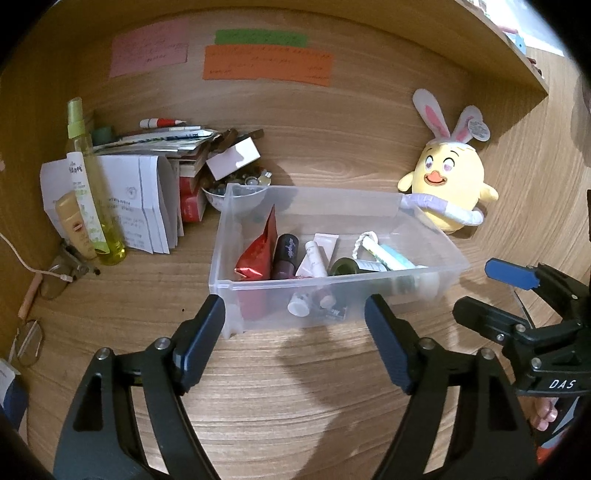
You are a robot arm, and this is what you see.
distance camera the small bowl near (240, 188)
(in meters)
0.271 m.

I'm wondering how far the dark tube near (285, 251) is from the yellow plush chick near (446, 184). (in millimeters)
298 mm.

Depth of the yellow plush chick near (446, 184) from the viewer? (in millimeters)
319 mm.

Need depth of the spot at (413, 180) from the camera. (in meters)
0.402 m.

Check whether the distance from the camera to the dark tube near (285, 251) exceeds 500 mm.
No.

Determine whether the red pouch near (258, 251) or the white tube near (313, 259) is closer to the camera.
The red pouch.

